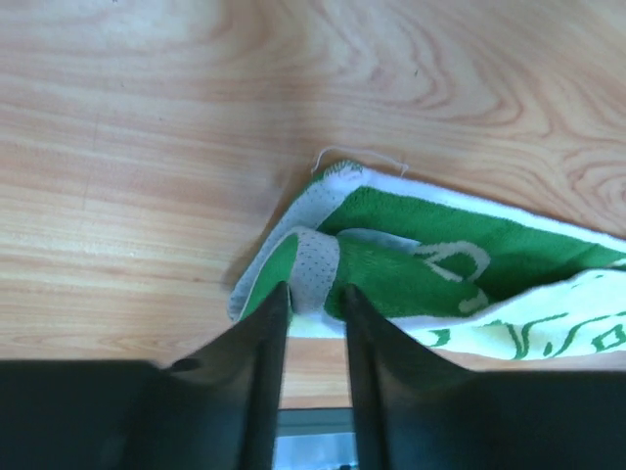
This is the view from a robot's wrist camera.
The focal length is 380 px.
Between the point at 316,43 and the point at 468,128, the one that lies farther from the camera is the point at 468,128.
Between the point at 206,145 and the point at 306,369, the lens is nearest to the point at 206,145.
Between the point at 492,303 and the point at 130,199, the one that lies farther from the camera is the point at 492,303.
The range from the camera to the point at 586,374 is 1.3 in.
Between the point at 130,199 and the point at 586,374, the distance is 5.7 in.
The straight-line distance between the point at 316,43 and the point at 306,369 is 10.9 in.
The real-world distance between the point at 492,303 and the point at 206,145 is approximately 7.4 in.
